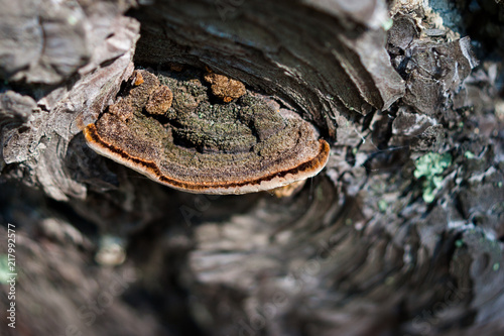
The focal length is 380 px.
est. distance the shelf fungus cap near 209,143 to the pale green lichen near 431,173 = 0.078 meters.
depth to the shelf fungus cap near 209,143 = 0.104 meters.
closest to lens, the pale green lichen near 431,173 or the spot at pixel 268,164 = The spot at pixel 268,164.
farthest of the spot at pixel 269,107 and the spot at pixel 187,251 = The spot at pixel 187,251.
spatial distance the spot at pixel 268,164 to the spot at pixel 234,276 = 0.100 meters.
